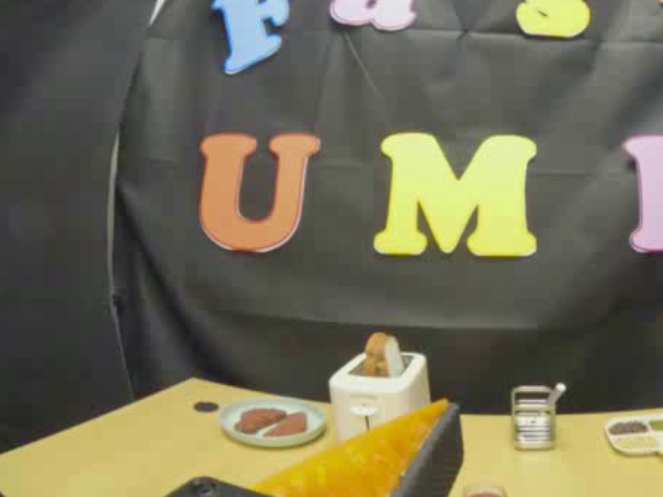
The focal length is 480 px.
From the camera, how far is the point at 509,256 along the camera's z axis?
94.3 centimetres

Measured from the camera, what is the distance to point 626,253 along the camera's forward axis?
0.851m

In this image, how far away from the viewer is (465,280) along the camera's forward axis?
96.9 cm

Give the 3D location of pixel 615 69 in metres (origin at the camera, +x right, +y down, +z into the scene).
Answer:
(0.623, -0.493, 0.910)

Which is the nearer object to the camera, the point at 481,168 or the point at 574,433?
the point at 574,433

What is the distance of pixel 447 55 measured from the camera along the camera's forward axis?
106.7 cm

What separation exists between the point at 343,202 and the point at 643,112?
726 mm

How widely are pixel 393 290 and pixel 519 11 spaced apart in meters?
0.841

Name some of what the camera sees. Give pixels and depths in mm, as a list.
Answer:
- white toaster (378, 387): 663 mm
- little divided dish (650, 433): 595 mm
- small metal rack (534, 416): 685 mm

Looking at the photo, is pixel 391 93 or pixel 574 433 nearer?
pixel 574 433

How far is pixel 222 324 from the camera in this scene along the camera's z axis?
1166 mm

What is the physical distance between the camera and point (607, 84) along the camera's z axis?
2.993 feet

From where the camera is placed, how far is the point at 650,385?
816mm

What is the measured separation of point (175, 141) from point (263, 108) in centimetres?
28.7

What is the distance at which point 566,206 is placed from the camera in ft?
2.990

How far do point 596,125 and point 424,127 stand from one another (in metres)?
0.393

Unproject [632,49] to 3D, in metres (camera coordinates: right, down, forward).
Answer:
(0.672, -0.566, 0.897)

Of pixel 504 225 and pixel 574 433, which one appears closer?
pixel 574 433
